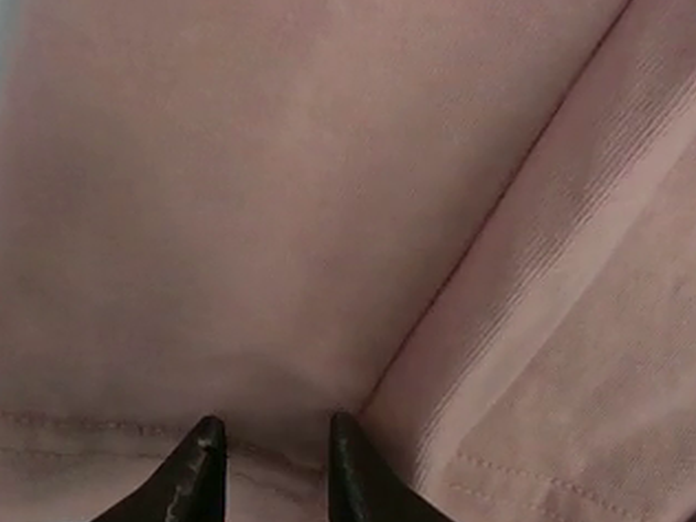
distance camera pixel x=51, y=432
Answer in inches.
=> 5.7 in, roughly.
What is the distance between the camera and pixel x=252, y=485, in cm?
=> Approximately 15.5 cm.
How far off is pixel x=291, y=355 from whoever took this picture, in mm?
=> It's 147 mm away.
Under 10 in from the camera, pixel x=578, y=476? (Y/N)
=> Y
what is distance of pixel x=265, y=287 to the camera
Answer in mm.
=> 140 mm.
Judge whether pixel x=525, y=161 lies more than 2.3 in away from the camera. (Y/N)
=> Y
